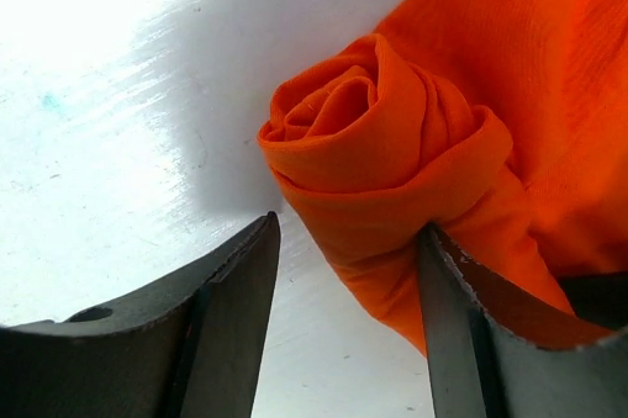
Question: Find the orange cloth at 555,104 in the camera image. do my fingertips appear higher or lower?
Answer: lower

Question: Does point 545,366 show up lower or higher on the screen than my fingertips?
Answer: lower

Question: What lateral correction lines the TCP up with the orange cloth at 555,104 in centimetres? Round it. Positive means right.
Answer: 6

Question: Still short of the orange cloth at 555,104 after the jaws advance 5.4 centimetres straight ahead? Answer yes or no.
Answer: no

